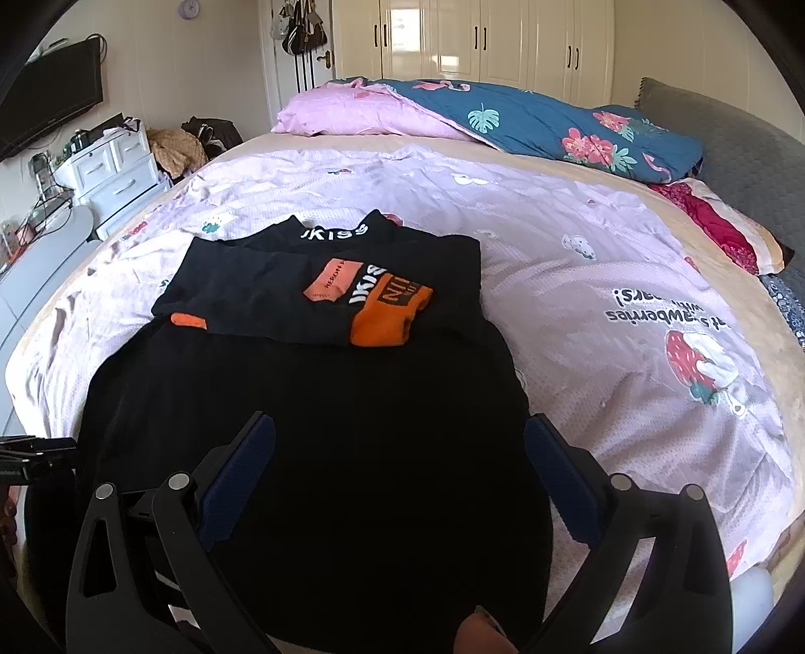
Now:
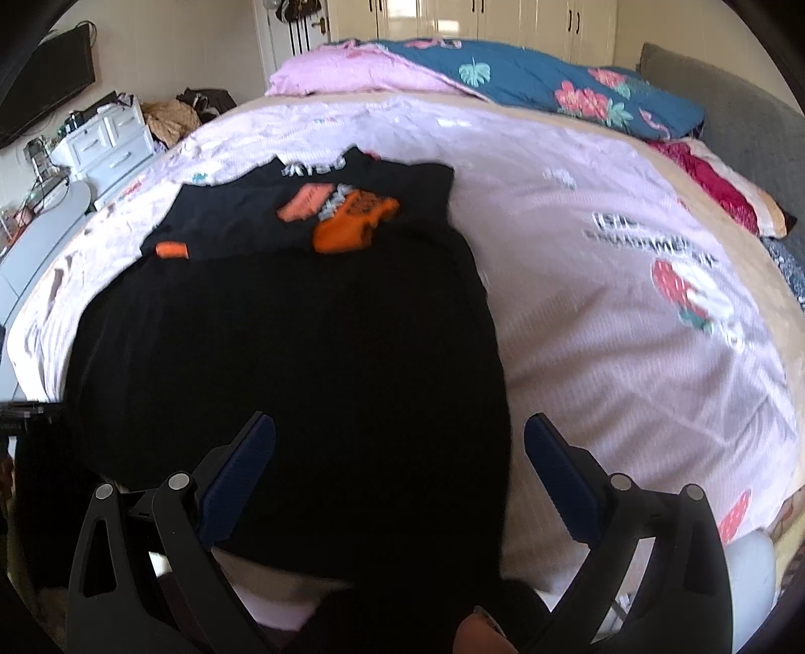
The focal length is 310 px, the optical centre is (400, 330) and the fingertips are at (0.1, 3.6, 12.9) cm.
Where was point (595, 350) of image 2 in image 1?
[621, 449]
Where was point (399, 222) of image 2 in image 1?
[435, 314]
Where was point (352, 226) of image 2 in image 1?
[390, 319]
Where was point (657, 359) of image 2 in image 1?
[671, 447]
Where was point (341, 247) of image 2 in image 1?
[380, 342]
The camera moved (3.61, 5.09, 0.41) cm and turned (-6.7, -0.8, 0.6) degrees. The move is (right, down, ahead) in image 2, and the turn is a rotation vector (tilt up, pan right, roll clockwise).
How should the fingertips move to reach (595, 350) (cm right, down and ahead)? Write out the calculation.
In image 1: (621, 449)
Lens distortion: too large to triangulate
Estimated depth ~ 17.1 cm
Right of the camera ~ 12.7 cm
Down from the camera ~ 1.3 cm
Offset = (right, down, depth) - fingertips = (12.7, 1.3, 17.1) - (0.1, 3.6, 12.9) = (12.6, -2.3, 4.2) cm
Would the fingertips close on that exact spot? no
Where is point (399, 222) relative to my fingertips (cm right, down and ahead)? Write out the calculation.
In image 1: (435, 314)
Lens distortion: too large to triangulate
Estimated depth ~ 26.2 cm
Right of the camera ~ -0.1 cm
Down from the camera ~ -9.6 cm
Offset = (right, down, depth) - fingertips = (-0.1, -9.6, 26.2) - (0.1, 3.6, 12.9) = (-0.2, -13.2, 13.3) cm
Would the fingertips close on that exact spot? no
